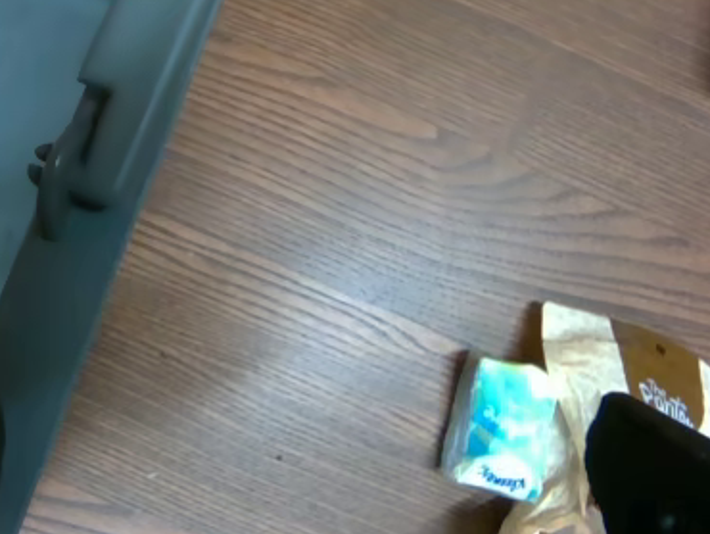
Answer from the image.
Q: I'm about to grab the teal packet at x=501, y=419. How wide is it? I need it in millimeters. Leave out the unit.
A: 57
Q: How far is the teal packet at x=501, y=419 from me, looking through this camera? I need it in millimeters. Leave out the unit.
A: 352
